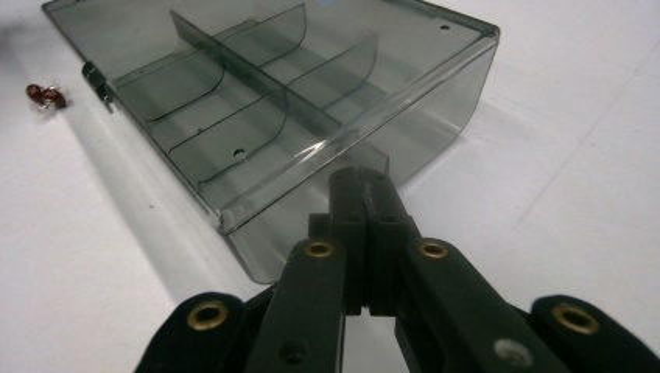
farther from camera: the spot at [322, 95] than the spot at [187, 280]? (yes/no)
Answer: yes
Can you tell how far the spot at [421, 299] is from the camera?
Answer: 6.1 cm
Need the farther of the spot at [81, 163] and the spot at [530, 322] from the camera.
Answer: the spot at [81, 163]
